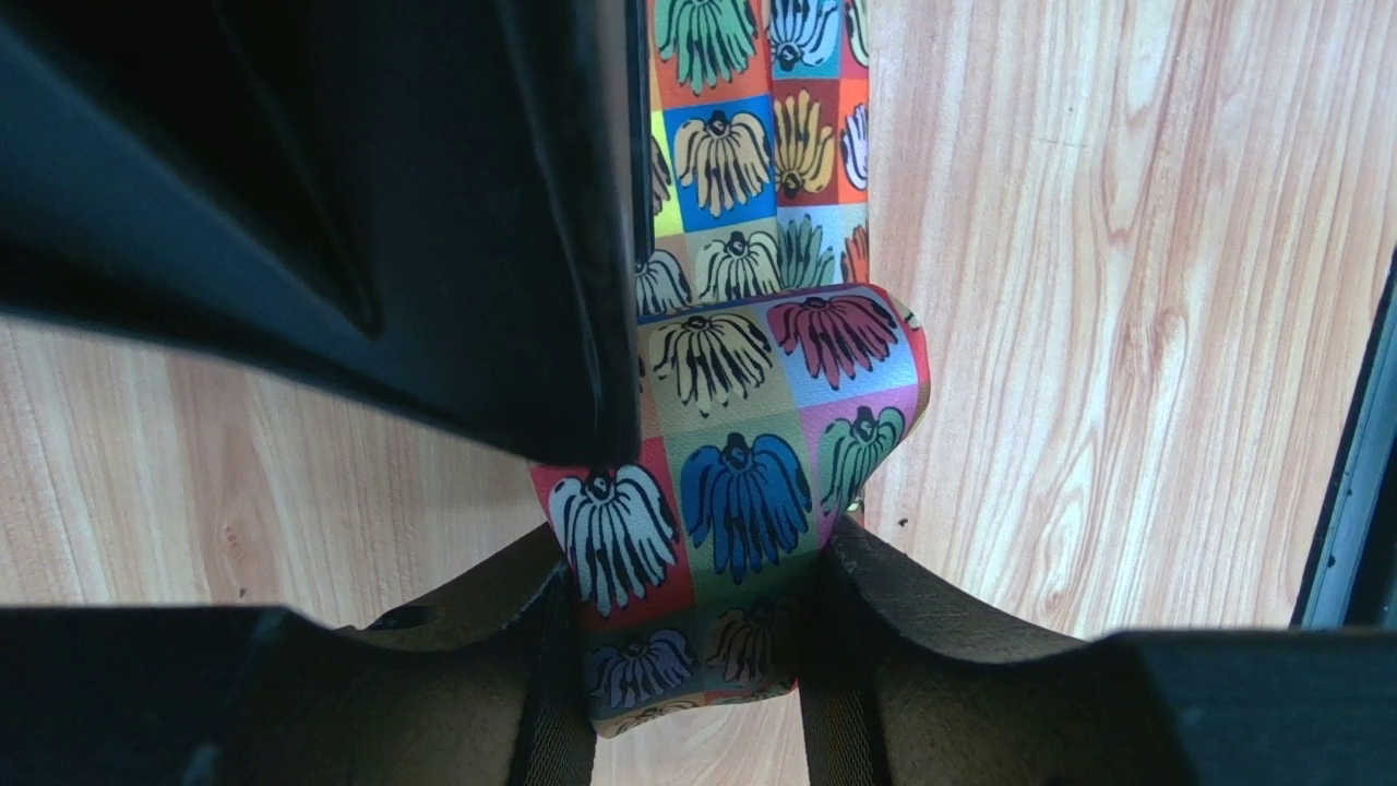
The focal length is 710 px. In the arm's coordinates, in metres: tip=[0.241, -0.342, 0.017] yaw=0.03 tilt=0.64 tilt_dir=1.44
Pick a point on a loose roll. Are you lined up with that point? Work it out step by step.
Loose roll: at (748, 467)
Going straight down, the gripper lands at: (704, 490)
Gap right in the image ≈ 0.001 m
Gap up in the image ≈ 0.021 m
Image right, in the arm's axes = (cos(yaw), sin(yaw)) = (cos(0.03), sin(0.03)) = (1.000, 0.030)
Image up, in the arm's axes = (-sin(yaw), cos(yaw)) = (-0.030, 1.000)
Move = gap right × image right + gap up × image up = 0.001 × (1.000, 0.030) + 0.021 × (-0.030, 1.000) = (0.000, 0.021) m
Target = tip + move = (0.241, -0.342) + (0.000, 0.021) = (0.241, -0.321) m
Length of the move = √(0.000² + 0.021²) = 0.021 m
Lined up (within 0.02 m)? 0.021 ≥ 0.02, so no
